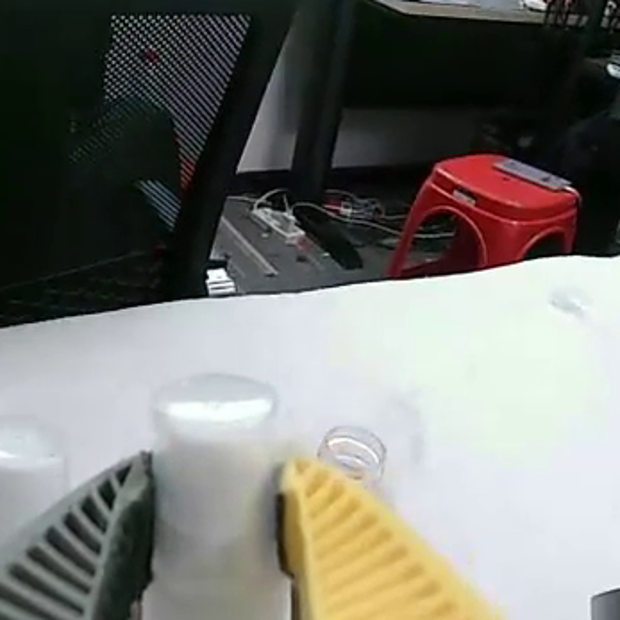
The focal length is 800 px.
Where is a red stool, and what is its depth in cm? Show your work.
Position in the image: (510, 217)
Endpoints: (406, 222), (578, 198)
Span in the image = sqrt((578 - 406)^2 + (222 - 198)^2) = 174 px
Real span ≈ 37.9 cm
Distance = focal length * real span / span in the image = 800 * 37.9 / 174 = 174.3 cm
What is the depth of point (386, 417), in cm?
53.7
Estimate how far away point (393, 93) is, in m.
2.36
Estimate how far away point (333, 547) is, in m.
0.11
